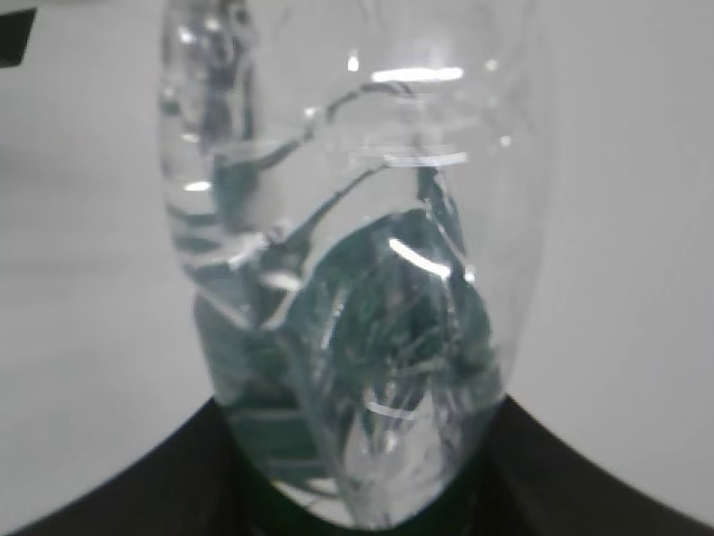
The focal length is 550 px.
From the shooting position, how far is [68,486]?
0.700ft

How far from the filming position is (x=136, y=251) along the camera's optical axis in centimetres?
25.9

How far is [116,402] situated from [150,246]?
0.073m

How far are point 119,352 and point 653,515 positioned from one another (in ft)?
0.750

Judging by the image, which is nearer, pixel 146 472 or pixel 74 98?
pixel 146 472

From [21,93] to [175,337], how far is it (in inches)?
4.93

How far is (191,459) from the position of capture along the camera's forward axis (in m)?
0.075

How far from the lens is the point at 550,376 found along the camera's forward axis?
31.8 centimetres

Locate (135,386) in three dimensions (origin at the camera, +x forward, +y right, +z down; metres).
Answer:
(0.247, -0.100, 0.062)

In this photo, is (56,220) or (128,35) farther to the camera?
(128,35)

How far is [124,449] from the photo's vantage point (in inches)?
9.34

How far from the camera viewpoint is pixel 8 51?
0.220 metres

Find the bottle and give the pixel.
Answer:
(345,280)

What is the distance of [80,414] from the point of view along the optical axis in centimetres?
22.3

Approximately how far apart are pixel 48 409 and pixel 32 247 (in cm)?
6.3

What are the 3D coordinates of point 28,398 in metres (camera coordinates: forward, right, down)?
(0.206, -0.123, 0.056)

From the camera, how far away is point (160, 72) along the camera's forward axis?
28.8cm

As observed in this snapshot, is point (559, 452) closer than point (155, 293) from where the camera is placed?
Yes
